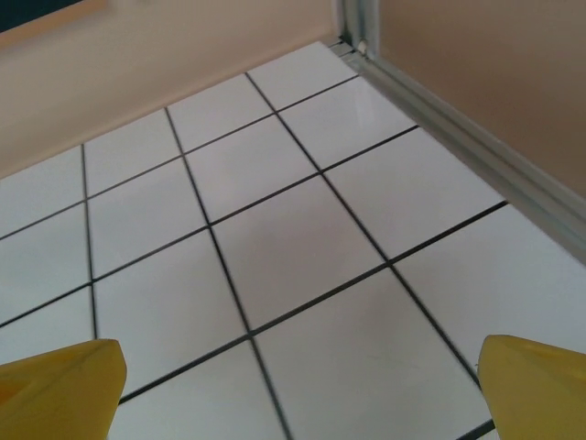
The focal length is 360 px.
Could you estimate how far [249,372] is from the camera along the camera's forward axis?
8.33 inches

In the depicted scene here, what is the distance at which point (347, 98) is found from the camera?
1.147 feet

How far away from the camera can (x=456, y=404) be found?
18.0cm

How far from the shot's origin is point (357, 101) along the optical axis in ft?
1.127

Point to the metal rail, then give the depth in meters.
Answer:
[458, 147], 0.288 meters

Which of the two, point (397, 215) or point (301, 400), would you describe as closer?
point (301, 400)

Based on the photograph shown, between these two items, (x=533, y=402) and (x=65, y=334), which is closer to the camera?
(x=533, y=402)

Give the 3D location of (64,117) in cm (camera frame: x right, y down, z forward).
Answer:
(-25.6, -11.9, 40.1)

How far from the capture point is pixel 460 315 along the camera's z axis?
0.206m

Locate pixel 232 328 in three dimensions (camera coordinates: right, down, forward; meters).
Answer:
(-0.039, 0.067, 0.231)

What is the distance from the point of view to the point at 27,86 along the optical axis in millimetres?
369

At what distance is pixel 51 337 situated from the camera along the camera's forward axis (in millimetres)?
255

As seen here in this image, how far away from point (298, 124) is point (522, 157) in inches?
7.50

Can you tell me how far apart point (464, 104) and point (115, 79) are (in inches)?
14.44

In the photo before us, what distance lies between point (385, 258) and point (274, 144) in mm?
154

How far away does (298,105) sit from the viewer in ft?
1.177

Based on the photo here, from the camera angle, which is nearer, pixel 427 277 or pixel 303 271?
pixel 427 277

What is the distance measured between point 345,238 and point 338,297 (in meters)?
0.045
